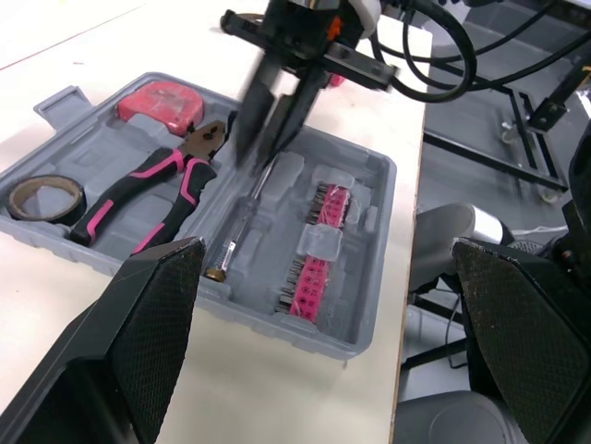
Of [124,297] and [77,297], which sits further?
[77,297]

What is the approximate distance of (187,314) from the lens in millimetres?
88

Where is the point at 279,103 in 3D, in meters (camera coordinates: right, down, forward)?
(-0.010, -0.067, 0.211)

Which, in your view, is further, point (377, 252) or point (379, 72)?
point (377, 252)

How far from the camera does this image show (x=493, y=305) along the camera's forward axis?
0.275ft

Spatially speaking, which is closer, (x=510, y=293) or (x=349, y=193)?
(x=510, y=293)

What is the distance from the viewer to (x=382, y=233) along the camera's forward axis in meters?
0.267

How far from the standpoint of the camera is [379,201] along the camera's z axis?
0.974ft

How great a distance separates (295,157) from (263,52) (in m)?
0.111

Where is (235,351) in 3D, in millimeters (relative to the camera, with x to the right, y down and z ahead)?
(-32, 71, 197)

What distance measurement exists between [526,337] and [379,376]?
0.150 meters

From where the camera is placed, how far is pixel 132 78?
1.153 feet

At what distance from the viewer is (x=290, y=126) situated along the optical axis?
213 mm

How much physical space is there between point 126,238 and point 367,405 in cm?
16.9

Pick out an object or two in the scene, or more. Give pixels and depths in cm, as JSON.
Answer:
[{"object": "slim driver", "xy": [244, 222], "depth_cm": 25.2}]

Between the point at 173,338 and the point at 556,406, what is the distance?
74mm

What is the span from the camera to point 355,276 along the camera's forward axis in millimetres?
246

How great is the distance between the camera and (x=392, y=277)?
0.259 meters
